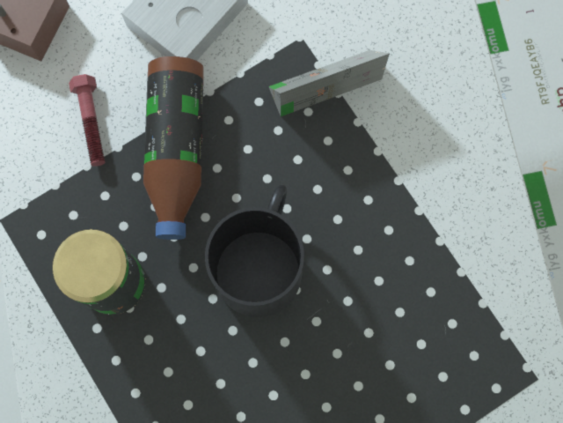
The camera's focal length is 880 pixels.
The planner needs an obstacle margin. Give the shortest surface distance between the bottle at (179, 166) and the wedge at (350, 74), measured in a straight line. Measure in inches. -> About 2.8 inches.
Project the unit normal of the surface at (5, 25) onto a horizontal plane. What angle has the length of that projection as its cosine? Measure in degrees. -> About 90°.
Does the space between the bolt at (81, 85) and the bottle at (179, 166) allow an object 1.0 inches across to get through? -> Yep.
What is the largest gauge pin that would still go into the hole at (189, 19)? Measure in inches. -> About 1.1 inches.
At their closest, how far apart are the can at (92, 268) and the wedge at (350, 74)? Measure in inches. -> About 8.5 inches.
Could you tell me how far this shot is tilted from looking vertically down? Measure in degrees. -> About 12°.
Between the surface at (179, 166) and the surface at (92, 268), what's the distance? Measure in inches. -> About 5.7 inches.
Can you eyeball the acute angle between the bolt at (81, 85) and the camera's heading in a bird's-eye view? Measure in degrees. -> About 12°.
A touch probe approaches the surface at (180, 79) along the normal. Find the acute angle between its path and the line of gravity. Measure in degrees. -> About 18°.
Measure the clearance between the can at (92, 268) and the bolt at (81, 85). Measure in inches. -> About 3.6 inches.
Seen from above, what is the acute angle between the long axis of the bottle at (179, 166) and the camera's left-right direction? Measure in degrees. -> About 90°.
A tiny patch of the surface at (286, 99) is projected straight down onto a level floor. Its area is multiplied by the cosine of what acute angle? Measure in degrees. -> About 90°.
